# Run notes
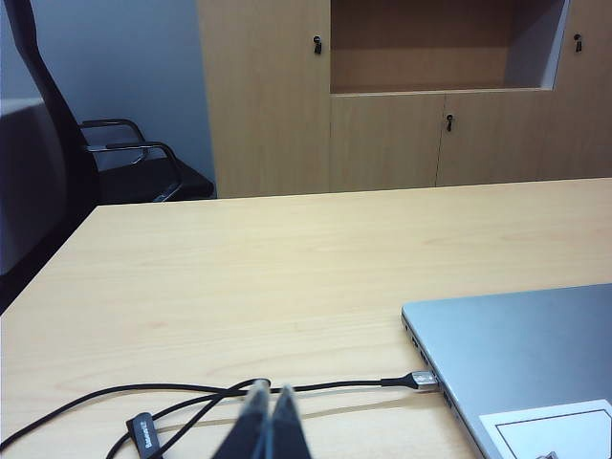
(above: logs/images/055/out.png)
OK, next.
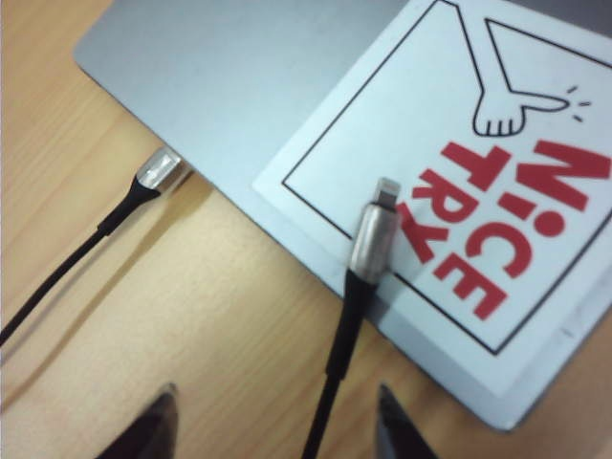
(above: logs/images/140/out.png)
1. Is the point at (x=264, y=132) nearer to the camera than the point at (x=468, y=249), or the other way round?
the point at (x=468, y=249)
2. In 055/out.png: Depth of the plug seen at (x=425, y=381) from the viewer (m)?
0.32 m
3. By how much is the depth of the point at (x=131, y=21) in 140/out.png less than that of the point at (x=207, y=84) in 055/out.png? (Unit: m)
1.55 m
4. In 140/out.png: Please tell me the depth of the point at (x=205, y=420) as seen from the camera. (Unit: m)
0.14 m
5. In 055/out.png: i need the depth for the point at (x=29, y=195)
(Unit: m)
1.86 m
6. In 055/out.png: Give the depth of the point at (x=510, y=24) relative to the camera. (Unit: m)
2.24 m
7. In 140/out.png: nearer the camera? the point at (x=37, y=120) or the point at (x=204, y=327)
the point at (x=204, y=327)
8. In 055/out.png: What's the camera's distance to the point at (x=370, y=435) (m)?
0.29 m
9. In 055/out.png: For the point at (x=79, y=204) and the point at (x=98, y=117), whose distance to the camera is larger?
the point at (x=98, y=117)
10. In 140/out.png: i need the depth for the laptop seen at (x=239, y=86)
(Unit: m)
0.16 m
